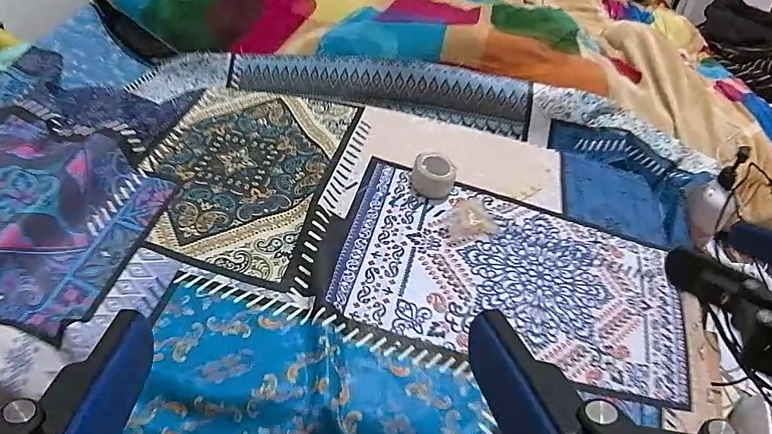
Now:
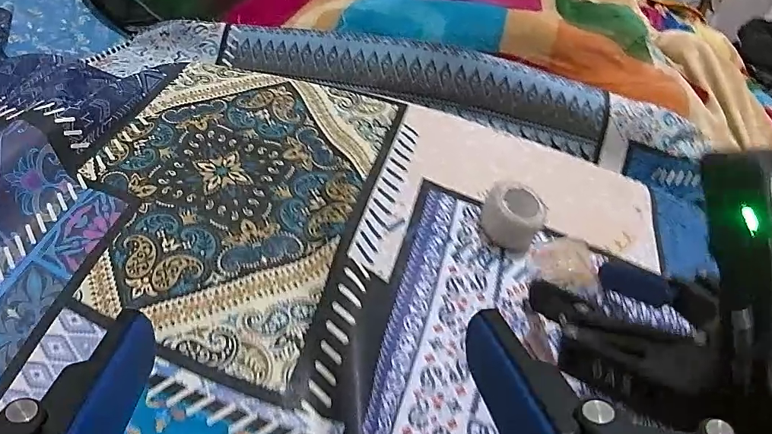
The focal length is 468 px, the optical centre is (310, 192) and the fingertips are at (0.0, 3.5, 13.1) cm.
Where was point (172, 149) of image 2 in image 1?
[202, 148]
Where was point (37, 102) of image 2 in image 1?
[105, 122]
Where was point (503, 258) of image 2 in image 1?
[427, 204]
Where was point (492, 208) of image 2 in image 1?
[416, 171]
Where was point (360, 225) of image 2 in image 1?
[327, 186]
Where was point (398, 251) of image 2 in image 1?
[352, 201]
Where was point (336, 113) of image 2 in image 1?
[313, 117]
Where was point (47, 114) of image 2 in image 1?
[115, 129]
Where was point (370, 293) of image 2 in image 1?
[332, 225]
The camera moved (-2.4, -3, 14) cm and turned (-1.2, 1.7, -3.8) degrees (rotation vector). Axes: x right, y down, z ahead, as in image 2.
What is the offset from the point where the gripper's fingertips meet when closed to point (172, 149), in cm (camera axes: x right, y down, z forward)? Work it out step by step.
In image 1: (202, 148)
Lens distortion: small
Corrected for the turn = (202, 148) rotated by (1.2, -1.7, 3.8) degrees = (191, 130)
Disparity in x = 191 - 172 = 19 px
Pixels from centre = 191 - 310 = -119 px
Depth = (focal length * move right - pixels from centre * move ahead) / disparity = (468 * (-2.4) - (-119) * 14) / 19 = (-1123.2 - (-1666)) / 19 = 542.8 / 19 = 28.6 cm
Right of the camera ~ -8.7 cm
Down from the camera ~ -2.8 cm
Offset = (right, down, depth) - fingertips = (-8.7, -2.8, 28.6) - (0.0, 3.5, 13.1) = (-8.7, -6.3, 15.5) cm
Would the fingertips close on that exact spot? no
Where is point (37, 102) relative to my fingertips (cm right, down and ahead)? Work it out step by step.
In image 1: (105, 122)
Lens distortion: too large to triangulate
Depth ~ 26.6 cm
Right of the camera ~ -17.9 cm
Down from the camera ~ -5.9 cm
Offset = (right, down, depth) - fingertips = (-17.9, -5.9, 26.6) - (0.0, 3.5, 13.1) = (-17.9, -9.4, 13.5) cm
Would the fingertips close on that exact spot? no
